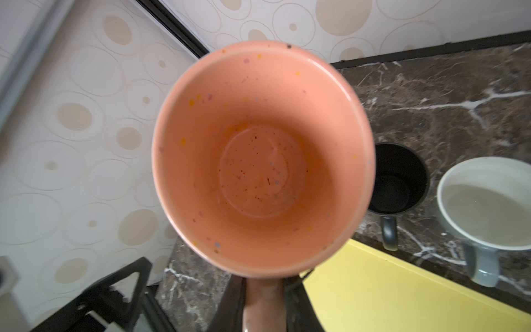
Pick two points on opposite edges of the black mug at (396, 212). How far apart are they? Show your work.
True span ~ 12.4 cm
Edge pixels: (393, 250), (404, 146)
Span in pixels = sqrt((404 - 393)**2 + (250 - 146)**2) = 105 px
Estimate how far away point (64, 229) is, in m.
0.440
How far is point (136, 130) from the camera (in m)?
0.524
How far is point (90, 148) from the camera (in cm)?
45.6
